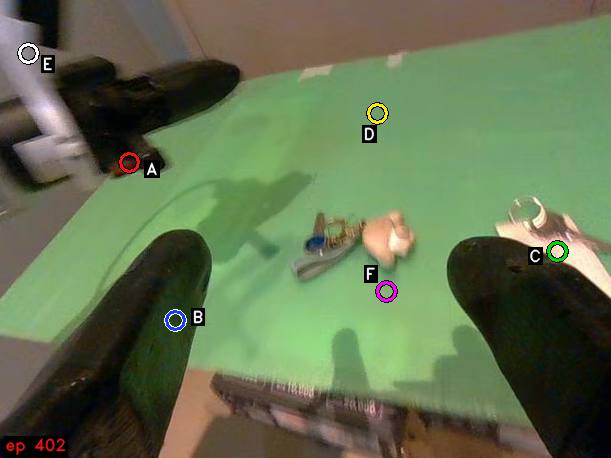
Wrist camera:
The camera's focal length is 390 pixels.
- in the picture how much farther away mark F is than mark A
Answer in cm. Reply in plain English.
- Roughly 5.6 cm farther from the camera.
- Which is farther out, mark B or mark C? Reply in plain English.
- My answer is mark C.
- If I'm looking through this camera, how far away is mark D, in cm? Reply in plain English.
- Mark D sits about 44.4 cm away.
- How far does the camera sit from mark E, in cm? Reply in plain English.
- Mark E sits about 17.6 cm away.
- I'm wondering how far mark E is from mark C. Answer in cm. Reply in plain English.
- They're about 31.8 cm apart.
